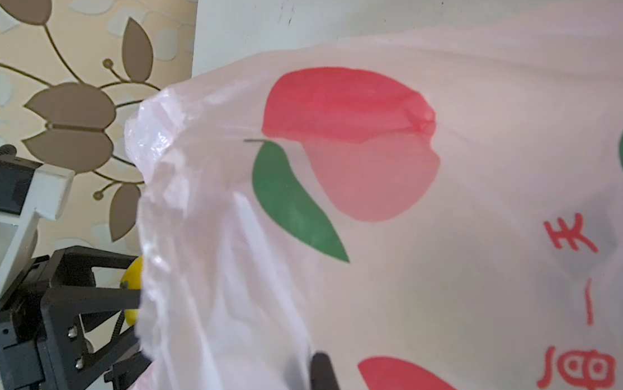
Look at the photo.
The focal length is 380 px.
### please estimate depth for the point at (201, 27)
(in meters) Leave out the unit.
0.625

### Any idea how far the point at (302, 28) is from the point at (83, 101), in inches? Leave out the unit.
19.7

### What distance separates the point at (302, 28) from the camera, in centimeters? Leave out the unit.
42.2

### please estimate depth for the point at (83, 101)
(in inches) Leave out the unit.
27.2

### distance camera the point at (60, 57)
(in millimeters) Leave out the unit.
649

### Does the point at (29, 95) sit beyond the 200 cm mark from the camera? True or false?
false

